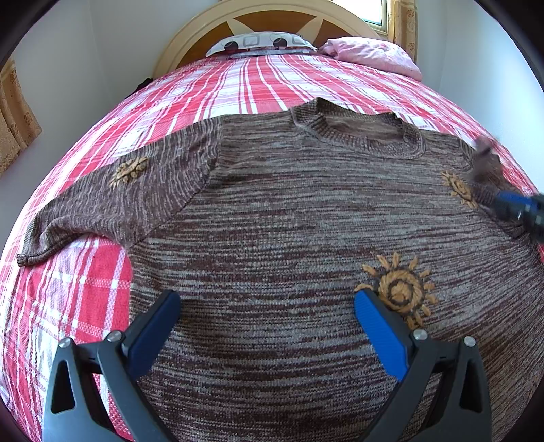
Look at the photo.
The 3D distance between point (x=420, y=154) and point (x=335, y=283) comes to 21 cm.
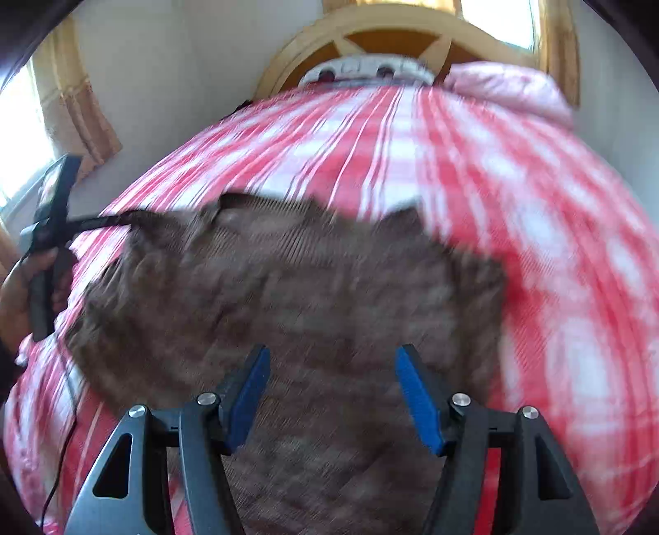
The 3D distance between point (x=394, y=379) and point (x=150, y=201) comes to 56 cm.
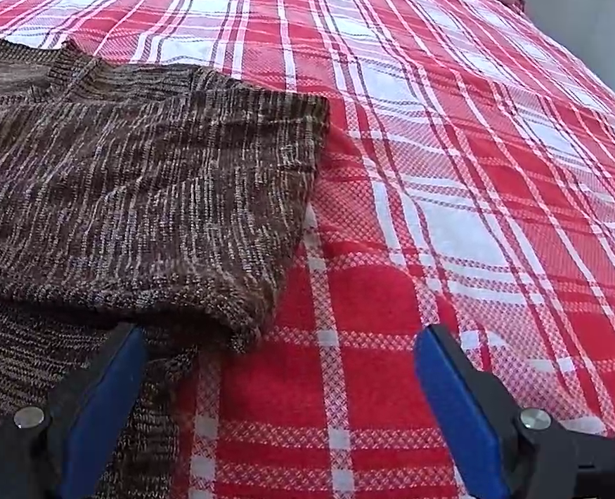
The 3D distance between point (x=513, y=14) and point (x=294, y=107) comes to 89 cm.
